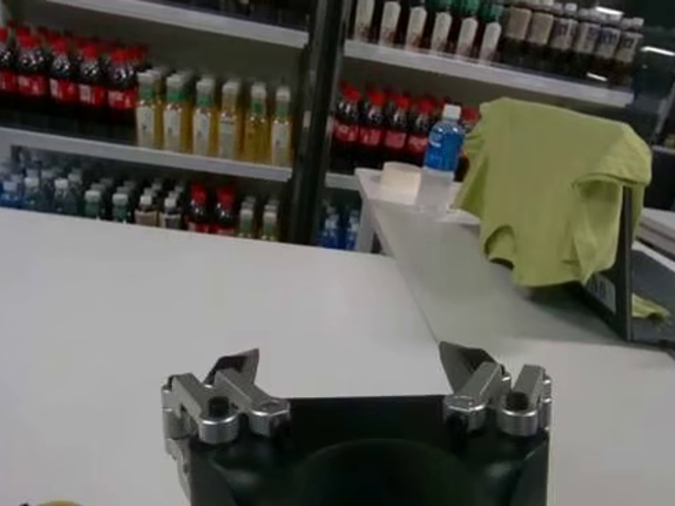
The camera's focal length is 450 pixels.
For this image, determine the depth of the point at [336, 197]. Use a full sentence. The point at [336, 197] appears at a camera distance of 57.5 inches.
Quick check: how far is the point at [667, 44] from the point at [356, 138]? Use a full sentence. In the real scene, the point at [667, 44] and the point at [356, 138] are separated by 36.0 inches, point to point.
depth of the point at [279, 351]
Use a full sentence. The estimated depth of the point at [279, 351] from the camera is 15.7 inches.
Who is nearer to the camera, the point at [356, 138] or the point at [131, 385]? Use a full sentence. In the depth comparison of the point at [356, 138] and the point at [131, 385], the closer one is the point at [131, 385].
